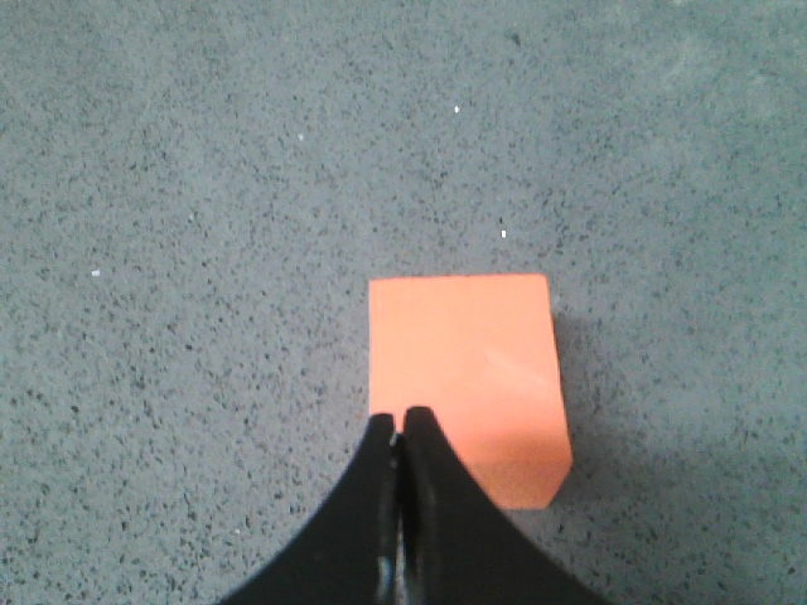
Is the target, the orange block at column 460, row 343, left or right of where the fingers are?
Answer: right
In the approach direction, what's the distance between the fingertips and the orange block at column 460, row 343?
Answer: 0.080 meters
